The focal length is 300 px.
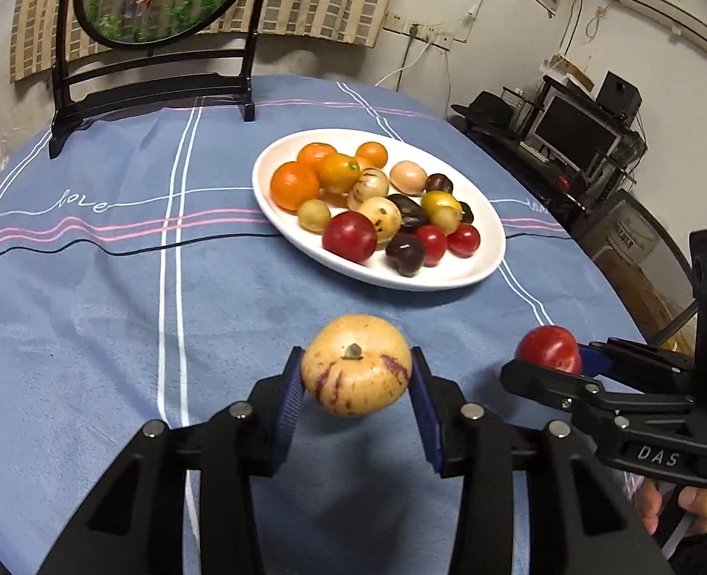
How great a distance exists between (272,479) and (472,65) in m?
1.569

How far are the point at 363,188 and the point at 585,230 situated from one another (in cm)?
82.5

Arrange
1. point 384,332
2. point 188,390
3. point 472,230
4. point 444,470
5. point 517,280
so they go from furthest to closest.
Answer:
point 517,280, point 472,230, point 188,390, point 384,332, point 444,470

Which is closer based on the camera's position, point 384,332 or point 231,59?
point 384,332

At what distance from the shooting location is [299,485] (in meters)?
0.128

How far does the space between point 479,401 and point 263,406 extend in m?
0.159

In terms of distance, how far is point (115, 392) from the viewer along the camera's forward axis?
12.6 cm

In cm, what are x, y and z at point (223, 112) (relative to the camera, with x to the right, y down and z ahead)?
(-21.2, -28.1, 39.5)

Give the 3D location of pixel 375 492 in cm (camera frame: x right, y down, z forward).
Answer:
(1.1, 11.0, 13.3)

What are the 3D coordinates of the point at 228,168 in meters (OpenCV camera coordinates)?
(-0.136, -0.128, 0.288)

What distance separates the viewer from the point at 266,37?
751 mm

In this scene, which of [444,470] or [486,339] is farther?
[486,339]

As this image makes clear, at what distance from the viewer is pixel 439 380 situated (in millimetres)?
95

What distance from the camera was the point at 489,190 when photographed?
38.5cm

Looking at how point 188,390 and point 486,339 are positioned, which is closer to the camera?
point 188,390

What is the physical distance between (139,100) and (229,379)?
0.475 metres

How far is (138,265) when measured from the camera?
7.34 inches

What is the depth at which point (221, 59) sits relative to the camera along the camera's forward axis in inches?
29.78

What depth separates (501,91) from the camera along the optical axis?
1.167 metres

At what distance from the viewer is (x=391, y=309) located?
22.1 cm

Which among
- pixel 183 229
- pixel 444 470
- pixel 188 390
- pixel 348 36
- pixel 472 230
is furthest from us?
pixel 348 36

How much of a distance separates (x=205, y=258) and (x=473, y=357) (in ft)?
0.699

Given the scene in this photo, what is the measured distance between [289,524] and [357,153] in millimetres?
340
